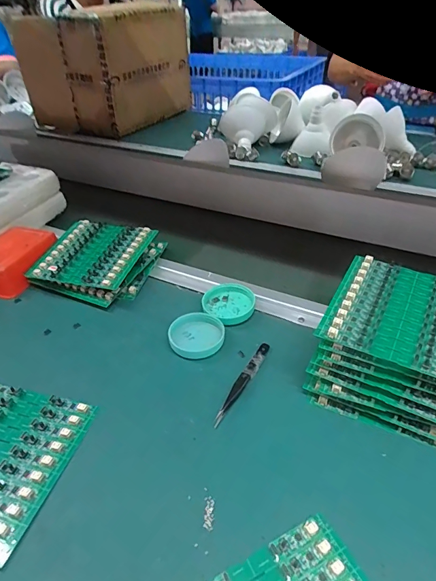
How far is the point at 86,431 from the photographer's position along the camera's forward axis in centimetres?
36.3

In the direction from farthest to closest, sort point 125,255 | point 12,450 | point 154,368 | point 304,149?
point 304,149 > point 125,255 > point 154,368 > point 12,450

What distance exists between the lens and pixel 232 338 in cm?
44.8

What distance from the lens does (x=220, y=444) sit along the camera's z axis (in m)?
0.348

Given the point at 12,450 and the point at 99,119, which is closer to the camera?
the point at 12,450

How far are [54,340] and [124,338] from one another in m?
0.088

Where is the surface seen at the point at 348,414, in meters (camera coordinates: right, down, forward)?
(0.126, 0.120, 0.366)

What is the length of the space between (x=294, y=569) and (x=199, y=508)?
0.080m

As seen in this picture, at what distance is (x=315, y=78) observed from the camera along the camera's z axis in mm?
1632

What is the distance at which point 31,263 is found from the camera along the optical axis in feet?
1.862

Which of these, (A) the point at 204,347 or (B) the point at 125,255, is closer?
(A) the point at 204,347

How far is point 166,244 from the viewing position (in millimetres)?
614

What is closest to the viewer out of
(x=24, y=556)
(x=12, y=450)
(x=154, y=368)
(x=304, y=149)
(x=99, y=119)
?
(x=24, y=556)

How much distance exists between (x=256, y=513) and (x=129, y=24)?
122.3cm

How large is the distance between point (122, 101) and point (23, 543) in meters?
1.130

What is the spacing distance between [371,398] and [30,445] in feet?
1.029

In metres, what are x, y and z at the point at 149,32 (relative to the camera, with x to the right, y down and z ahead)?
(-0.199, -0.756, 1.124)

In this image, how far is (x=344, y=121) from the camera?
34.22 inches

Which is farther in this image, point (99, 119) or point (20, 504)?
point (99, 119)

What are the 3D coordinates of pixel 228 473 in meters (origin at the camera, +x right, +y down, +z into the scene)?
(0.009, 0.156, 0.326)

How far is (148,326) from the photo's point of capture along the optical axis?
477 mm

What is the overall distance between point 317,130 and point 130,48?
1.923 feet

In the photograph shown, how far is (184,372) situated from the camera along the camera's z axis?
418 mm
